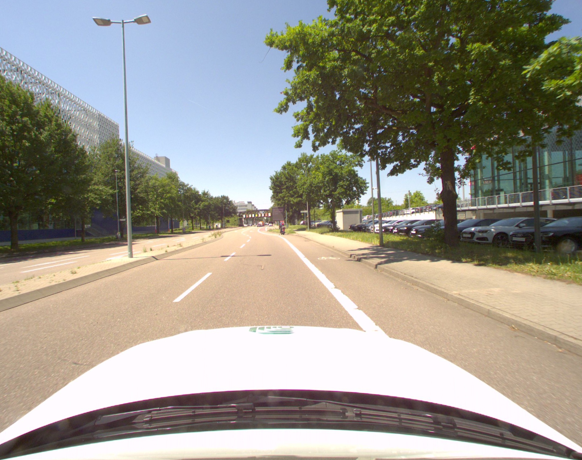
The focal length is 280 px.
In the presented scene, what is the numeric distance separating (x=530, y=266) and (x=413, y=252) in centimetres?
425

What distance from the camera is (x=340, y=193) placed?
28.1 m

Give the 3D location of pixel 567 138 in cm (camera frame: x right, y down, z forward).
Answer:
(790, -262, 862)

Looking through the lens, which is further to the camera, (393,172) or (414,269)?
(393,172)

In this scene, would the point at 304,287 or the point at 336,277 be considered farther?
the point at 336,277

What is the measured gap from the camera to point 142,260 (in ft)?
34.8

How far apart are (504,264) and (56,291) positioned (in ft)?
36.9

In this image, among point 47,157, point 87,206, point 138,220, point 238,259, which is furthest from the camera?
point 138,220

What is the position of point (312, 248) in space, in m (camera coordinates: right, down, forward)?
(1.18, 1.04, 16.28)

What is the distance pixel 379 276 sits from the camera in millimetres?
7782

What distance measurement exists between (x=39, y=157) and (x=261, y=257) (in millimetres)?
26491

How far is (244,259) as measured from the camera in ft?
38.9

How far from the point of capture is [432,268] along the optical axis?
7.91 metres

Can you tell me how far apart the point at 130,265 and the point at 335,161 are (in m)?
25.1

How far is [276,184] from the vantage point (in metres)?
47.7

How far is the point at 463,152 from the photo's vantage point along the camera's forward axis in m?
12.4

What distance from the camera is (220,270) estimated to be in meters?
8.94

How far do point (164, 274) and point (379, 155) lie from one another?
1102cm

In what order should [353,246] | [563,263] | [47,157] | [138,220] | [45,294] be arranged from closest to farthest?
[45,294] < [563,263] < [353,246] < [47,157] < [138,220]

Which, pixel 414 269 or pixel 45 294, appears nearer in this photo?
pixel 45 294

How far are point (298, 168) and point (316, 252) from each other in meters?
38.2

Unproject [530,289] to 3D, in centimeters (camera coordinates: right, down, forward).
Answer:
(438, 107, 556)

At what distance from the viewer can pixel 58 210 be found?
34.9 m
